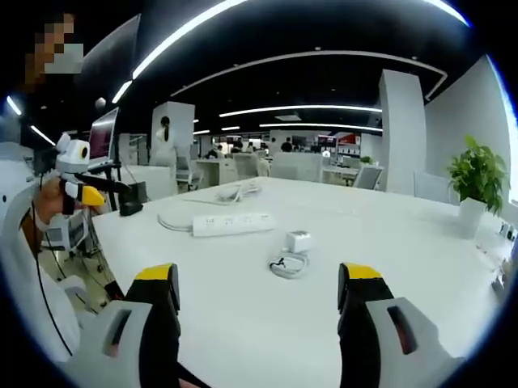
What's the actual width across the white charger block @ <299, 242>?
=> ~5.1 centimetres
